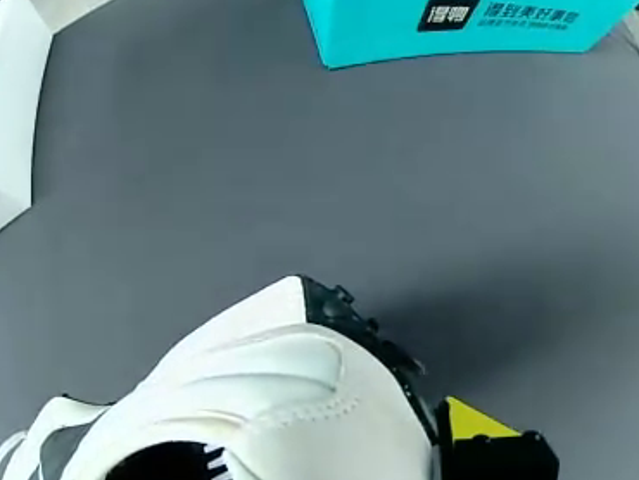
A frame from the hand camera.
Q: Say the depth of the surface at <311, 68>.
A: Roughly 37.8 centimetres
Q: Can you measure the surface at <510, 249> to the surface at <161, 85>?
A: Roughly 44.0 centimetres
Q: Camera-to-surface at <477, 83> range?
A: Roughly 37.6 centimetres
Q: How far would I have to move to get from the surface at <477, 83> to the surface at <152, 128> in a straight line?
A: Roughly 37.8 centimetres
